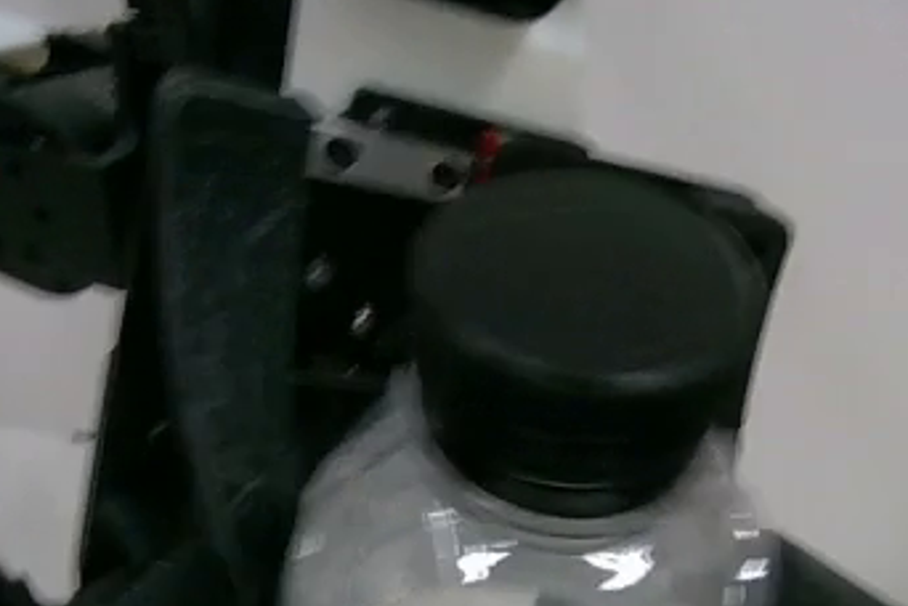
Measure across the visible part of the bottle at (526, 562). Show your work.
True size ≈ 5.5 cm
Endpoints: (290, 562), (773, 562)
Apparent size = 773 - 290 = 483 px
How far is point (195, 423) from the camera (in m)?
0.156
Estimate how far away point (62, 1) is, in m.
0.607
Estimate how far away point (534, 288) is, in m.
0.096
